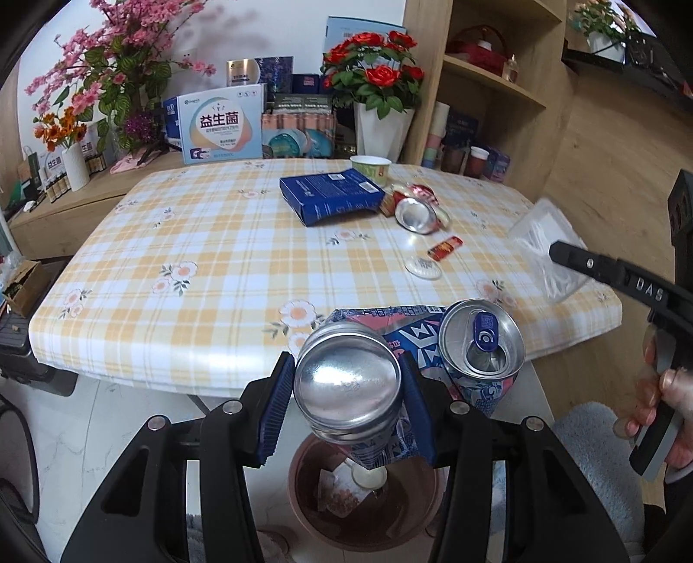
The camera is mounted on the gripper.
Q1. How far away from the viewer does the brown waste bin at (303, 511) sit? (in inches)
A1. 12.3 in.

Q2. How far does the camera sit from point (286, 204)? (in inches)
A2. Somewhere near 17.8 in.

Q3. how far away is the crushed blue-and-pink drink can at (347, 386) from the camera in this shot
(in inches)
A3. About 4.1 in from the camera.

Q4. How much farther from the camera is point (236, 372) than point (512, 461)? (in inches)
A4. Point (236, 372) sits 7.1 in further back.

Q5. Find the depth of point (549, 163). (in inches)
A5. Estimated at 26.2 in.

